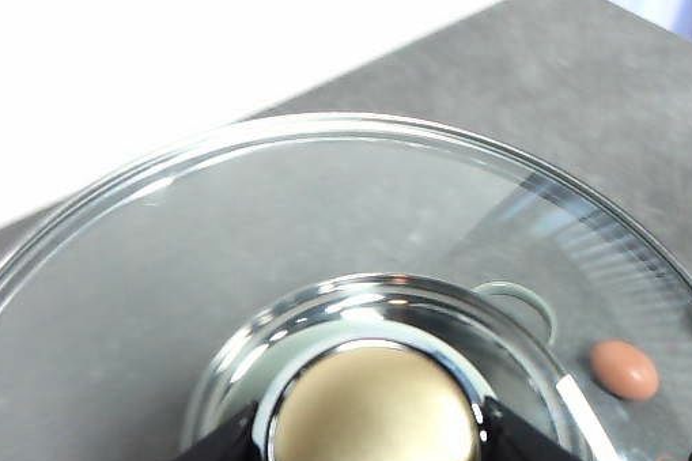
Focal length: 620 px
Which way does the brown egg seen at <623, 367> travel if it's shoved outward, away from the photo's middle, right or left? right
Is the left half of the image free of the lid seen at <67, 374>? no
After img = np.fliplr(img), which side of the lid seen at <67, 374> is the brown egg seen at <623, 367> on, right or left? left
